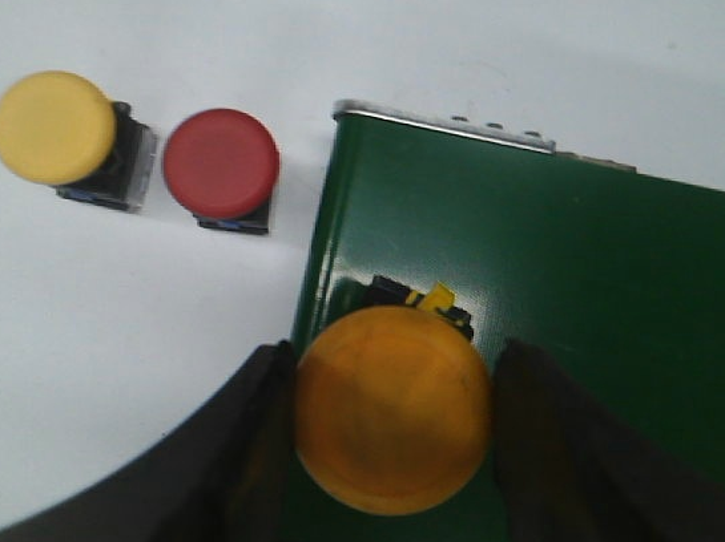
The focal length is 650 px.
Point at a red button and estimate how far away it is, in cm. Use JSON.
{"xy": [222, 157], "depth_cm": 22.1}
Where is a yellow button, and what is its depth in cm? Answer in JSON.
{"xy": [53, 117], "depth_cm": 21.6}
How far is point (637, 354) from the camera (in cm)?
23.7
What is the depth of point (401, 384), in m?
0.122
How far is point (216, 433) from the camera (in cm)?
8.7
